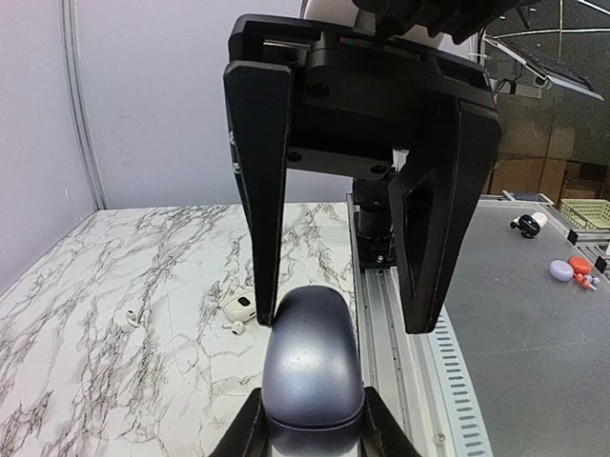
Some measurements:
depth at the surface at <282, 322>: 0.097 m.
farther from lens, the surface at <314, 257> or the surface at <97, 74>: The surface at <97, 74>.
range to the surface at <329, 378>: 0.076 m.
farther-by the surface at <551, 92> vs the surface at <165, 422>: 1.699 m.
